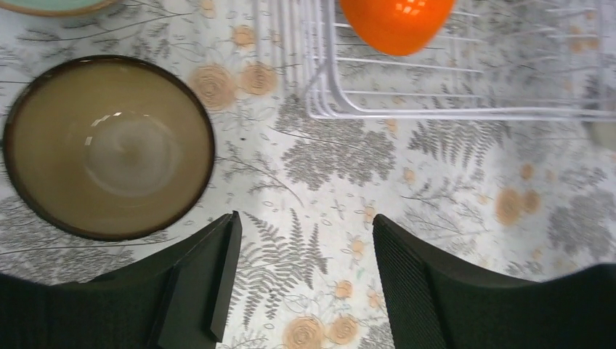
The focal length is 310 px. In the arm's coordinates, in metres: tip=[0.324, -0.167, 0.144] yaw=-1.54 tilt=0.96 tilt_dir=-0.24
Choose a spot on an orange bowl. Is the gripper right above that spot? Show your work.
Orange bowl: at (396, 25)
Where the gripper would land: (251, 204)
Offset right in the image ≈ 0.111 m
Offset up in the image ≈ 0.153 m
Image right, in the arm's axes = (cos(yaw), sin(yaw)) = (cos(-1.54), sin(-1.54)) = (0.031, -1.000)
Image up, in the arm's axes = (-sin(yaw), cos(yaw)) = (1.000, 0.031)
Move = offset right * image right + offset up * image up = 0.111 * (0.031, -1.000) + 0.153 * (1.000, 0.031) = (0.156, -0.106) m
New position = tip + move = (0.324, -0.167) + (0.156, -0.106) = (0.480, -0.273) m
Length of the move = sqrt(0.156^2 + (-0.106)^2) = 0.189 m
Lined up (within 0.02 m)? 0.189 >= 0.02, so no
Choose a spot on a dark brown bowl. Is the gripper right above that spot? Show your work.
Dark brown bowl: at (131, 62)
Where the gripper would land: (251, 204)
Offset right in the image ≈ -0.086 m
Offset up in the image ≈ 0.091 m
Image right, in the arm's axes = (cos(yaw), sin(yaw)) = (cos(-1.54), sin(-1.54)) = (0.031, -1.000)
Image up, in the arm's axes = (-sin(yaw), cos(yaw)) = (1.000, 0.031)
Move = offset right * image right + offset up * image up = -0.086 * (0.031, -1.000) + 0.091 * (1.000, 0.031) = (0.088, 0.089) m
New position = tip + move = (0.324, -0.167) + (0.088, 0.089) = (0.412, -0.078) m
Length of the move = sqrt(0.088^2 + 0.089^2) = 0.125 m
Lined up (within 0.02 m)? 0.125 >= 0.02, so no
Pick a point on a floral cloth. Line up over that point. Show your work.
Floral cloth: at (497, 188)
Where the gripper would land: (251, 204)
Offset right in the image ≈ 0.297 m
Offset up in the image ≈ 0.015 m
Image right, in the arm's axes = (cos(yaw), sin(yaw)) = (cos(-1.54), sin(-1.54)) = (0.031, -1.000)
Image up, in the arm's axes = (-sin(yaw), cos(yaw)) = (1.000, 0.031)
Move = offset right * image right + offset up * image up = 0.297 * (0.031, -1.000) + 0.015 * (1.000, 0.031) = (0.024, -0.297) m
New position = tip + move = (0.324, -0.167) + (0.024, -0.297) = (0.348, -0.464) m
Length of the move = sqrt(0.024^2 + (-0.297)^2) = 0.298 m
Already lined up (within 0.02 m)? 0.298 >= 0.02, so no
